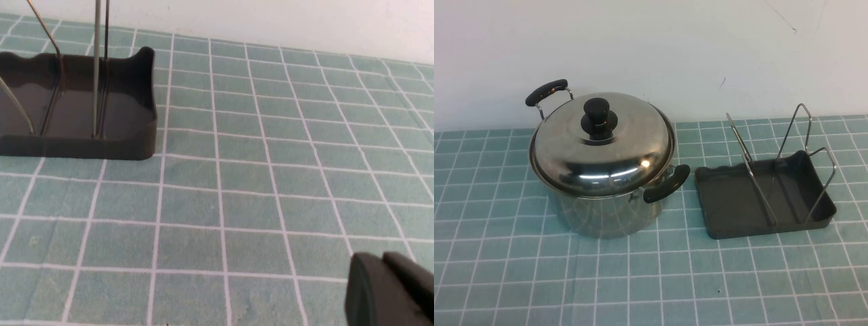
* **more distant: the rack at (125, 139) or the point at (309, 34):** point at (309, 34)
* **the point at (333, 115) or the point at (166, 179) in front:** point at (166, 179)
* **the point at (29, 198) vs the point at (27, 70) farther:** point at (27, 70)
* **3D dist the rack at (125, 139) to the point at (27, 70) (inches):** 7
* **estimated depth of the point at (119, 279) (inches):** 11
